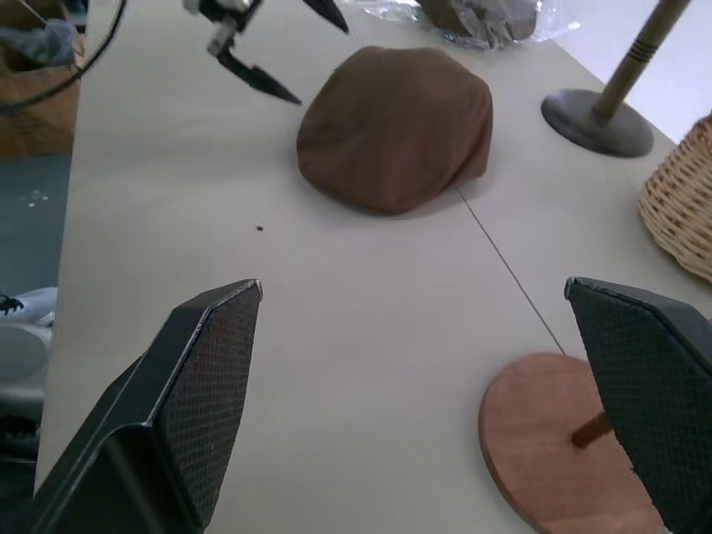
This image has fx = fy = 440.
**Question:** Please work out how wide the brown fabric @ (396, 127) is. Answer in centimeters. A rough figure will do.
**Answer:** 20 centimeters

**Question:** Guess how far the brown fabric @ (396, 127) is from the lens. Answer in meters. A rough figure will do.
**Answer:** 0.43 meters

